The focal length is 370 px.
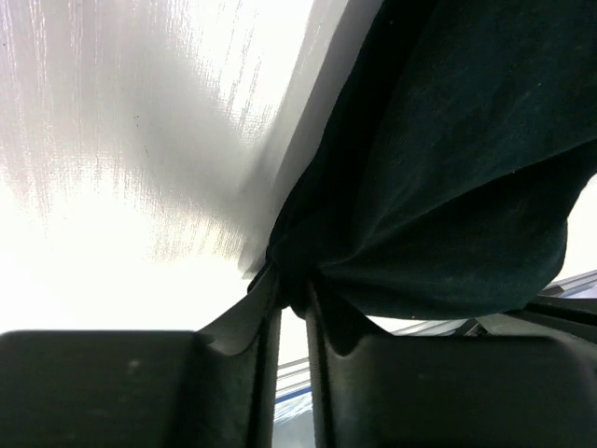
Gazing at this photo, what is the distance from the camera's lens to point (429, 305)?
17.3 cm

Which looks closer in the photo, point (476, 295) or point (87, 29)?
point (87, 29)

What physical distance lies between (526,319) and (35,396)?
21.1 cm

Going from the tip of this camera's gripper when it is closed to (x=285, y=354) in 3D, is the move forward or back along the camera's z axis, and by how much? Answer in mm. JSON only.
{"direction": "forward", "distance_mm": 99}

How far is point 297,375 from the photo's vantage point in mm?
288

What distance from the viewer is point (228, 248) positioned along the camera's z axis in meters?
0.141

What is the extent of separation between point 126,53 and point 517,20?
0.106 metres

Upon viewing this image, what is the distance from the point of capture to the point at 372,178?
0.405 ft

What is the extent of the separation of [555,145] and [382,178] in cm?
8.1

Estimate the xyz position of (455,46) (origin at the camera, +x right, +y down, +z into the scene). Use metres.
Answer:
(0.044, -0.051, 0.102)

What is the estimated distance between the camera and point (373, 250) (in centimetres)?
15.0

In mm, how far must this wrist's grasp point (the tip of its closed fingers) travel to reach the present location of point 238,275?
24

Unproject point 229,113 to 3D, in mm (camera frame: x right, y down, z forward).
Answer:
(-19, -31, 100)

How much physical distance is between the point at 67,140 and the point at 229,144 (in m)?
0.041

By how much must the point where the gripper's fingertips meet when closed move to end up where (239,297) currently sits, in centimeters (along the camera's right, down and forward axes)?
(-2.5, 1.5, 2.1)

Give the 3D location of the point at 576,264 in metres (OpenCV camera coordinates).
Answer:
(0.345, 0.048, 0.450)

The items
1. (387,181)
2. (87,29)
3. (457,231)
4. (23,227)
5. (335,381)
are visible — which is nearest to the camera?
(335,381)

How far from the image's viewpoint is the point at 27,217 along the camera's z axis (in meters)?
0.096

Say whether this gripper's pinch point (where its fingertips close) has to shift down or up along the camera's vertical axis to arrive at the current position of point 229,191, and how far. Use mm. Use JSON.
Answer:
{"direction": "up", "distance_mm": 29}

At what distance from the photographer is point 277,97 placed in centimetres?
10.2

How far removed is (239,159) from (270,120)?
0.050 ft

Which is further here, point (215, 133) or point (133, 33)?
point (215, 133)

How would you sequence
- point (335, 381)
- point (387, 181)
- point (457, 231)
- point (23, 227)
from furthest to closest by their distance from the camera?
1. point (457, 231)
2. point (387, 181)
3. point (23, 227)
4. point (335, 381)

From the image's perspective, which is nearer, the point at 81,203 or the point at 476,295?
the point at 81,203

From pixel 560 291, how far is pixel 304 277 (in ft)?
1.730

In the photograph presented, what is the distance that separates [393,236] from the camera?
0.151 meters

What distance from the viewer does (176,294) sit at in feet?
0.487
